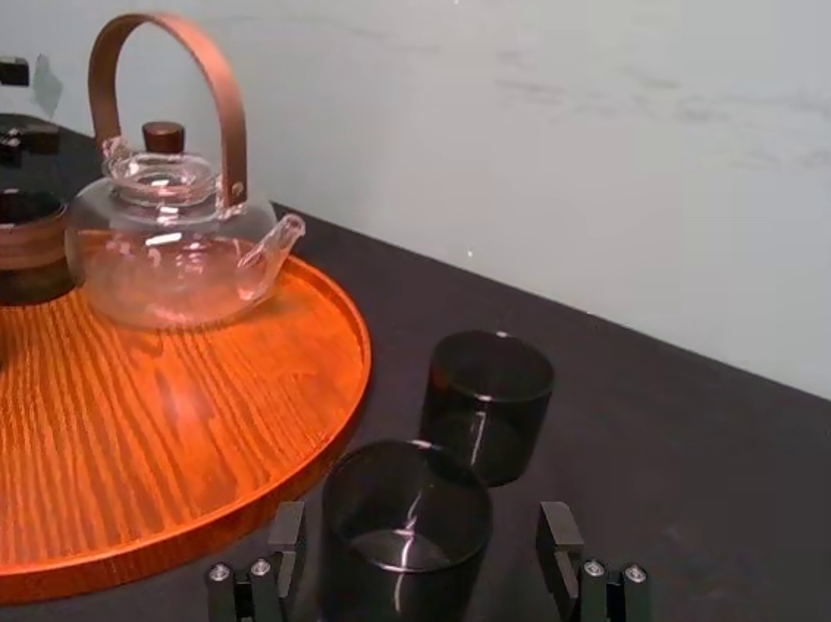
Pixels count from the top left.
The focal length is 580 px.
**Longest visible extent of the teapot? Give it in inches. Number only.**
7.5

